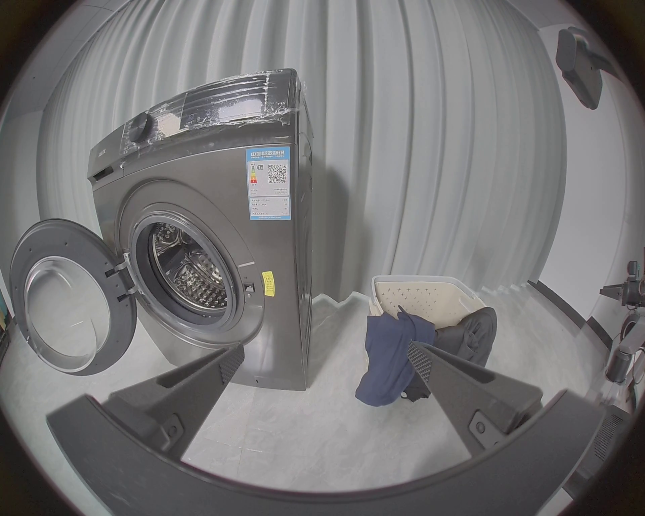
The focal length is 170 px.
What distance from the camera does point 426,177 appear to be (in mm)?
713

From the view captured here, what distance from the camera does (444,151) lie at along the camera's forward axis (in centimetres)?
69.9

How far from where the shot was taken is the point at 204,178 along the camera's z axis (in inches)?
9.22

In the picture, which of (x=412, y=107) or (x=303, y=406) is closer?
(x=303, y=406)

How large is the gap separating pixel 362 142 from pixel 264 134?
0.621 m

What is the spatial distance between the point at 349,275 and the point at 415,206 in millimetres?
500

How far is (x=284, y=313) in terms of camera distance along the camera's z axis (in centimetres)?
34.9

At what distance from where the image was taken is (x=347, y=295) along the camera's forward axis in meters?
0.992

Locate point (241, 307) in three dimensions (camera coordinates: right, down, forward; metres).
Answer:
(-0.178, 0.110, 0.354)

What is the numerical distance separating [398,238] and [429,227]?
0.557 feet

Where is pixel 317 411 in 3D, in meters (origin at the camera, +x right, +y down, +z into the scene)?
(-0.014, 0.513, 0.466)

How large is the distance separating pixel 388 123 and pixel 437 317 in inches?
34.92

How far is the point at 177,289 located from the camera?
1.467 ft

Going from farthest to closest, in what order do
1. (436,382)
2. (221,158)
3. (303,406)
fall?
(303,406)
(221,158)
(436,382)

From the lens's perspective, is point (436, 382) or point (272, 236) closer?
point (436, 382)

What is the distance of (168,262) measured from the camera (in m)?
0.494

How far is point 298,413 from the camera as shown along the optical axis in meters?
0.454
